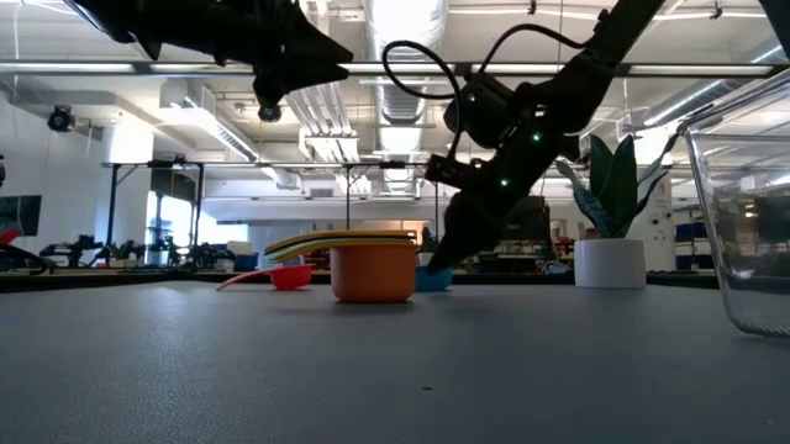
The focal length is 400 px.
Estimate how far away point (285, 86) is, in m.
0.476
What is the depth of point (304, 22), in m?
0.429
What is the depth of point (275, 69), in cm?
47.2
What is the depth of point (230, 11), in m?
0.417
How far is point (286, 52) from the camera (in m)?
0.415
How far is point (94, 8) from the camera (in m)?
0.390
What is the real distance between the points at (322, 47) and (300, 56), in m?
0.028
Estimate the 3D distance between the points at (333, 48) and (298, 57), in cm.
4.2
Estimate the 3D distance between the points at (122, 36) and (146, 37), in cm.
5.6
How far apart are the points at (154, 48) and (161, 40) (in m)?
0.011
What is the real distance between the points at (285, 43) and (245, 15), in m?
0.062
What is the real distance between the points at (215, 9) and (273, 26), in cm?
8.5
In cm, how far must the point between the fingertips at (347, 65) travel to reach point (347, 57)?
1.9
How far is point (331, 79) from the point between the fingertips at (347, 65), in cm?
2.6
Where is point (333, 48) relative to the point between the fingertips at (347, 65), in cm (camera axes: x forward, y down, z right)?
-2.6, -0.9, -1.2
